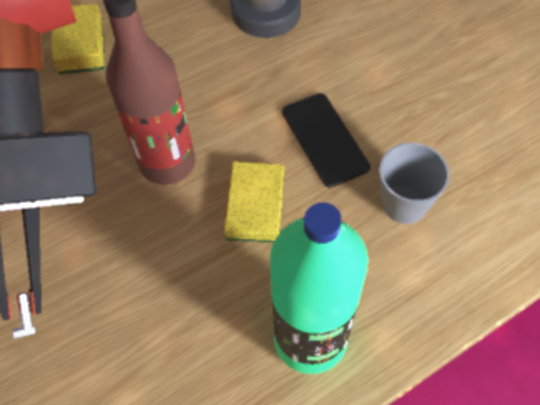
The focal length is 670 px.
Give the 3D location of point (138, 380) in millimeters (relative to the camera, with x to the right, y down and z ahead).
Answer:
(-148, 204, 788)

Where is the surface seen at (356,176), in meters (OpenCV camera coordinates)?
(0.118, -0.035, 0.906)

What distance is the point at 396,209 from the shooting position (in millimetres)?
839

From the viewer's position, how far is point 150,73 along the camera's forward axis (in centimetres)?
73.6

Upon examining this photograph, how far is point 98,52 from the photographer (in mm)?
981

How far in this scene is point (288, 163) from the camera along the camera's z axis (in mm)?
924

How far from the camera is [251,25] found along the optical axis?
101.1 cm

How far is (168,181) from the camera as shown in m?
0.906

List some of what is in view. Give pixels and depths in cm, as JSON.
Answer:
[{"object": "sponge", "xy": [255, 201], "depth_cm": 86.7}, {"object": "bottle", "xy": [316, 287], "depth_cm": 57.0}]

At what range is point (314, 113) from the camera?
95.3cm

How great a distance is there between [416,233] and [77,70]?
1.762ft

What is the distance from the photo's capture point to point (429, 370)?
781 millimetres
